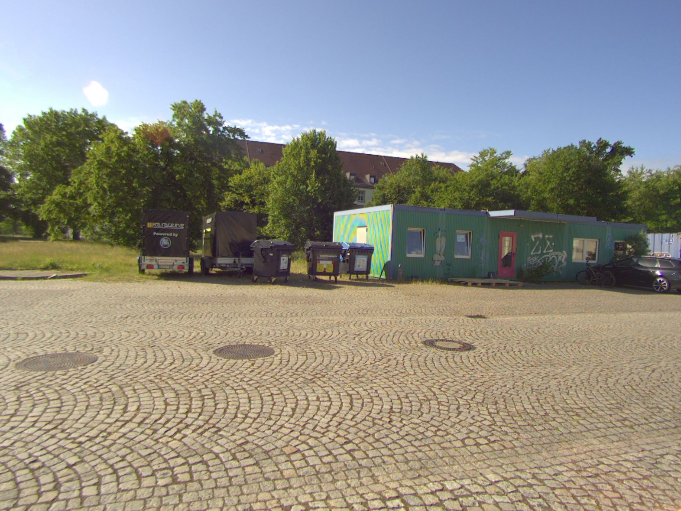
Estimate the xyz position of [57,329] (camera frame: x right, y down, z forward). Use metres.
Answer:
(-4.44, 1.12, 6.47)

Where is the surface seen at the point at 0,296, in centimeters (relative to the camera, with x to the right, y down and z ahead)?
(-776, 90, 934)

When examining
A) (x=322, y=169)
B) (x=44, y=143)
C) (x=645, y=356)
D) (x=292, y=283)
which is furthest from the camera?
(x=44, y=143)

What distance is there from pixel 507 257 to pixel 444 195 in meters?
23.2

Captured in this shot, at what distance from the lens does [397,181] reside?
65.1m

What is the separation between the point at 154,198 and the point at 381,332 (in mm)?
34124

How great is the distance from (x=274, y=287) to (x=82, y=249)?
13.2 m

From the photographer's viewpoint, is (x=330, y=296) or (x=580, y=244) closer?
(x=330, y=296)

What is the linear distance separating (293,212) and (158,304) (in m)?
34.0

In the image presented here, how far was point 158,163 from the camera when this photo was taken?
34829 millimetres

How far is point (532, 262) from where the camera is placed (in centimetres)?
2087

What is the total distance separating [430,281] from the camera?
1691cm

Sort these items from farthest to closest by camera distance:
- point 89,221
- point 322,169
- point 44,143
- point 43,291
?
point 44,143 > point 322,169 > point 89,221 > point 43,291

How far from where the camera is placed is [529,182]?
161 feet

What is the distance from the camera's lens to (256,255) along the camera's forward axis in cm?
1432

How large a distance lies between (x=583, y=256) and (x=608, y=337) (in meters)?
16.6

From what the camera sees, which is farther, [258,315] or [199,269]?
[199,269]

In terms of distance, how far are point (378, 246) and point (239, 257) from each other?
586cm

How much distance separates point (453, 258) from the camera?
18949mm

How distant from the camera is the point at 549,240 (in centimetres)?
2125

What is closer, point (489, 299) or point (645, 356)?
point (645, 356)

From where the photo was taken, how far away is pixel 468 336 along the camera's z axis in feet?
24.0

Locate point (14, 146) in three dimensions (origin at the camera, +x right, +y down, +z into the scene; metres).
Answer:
(-43.20, -13.81, 54.37)
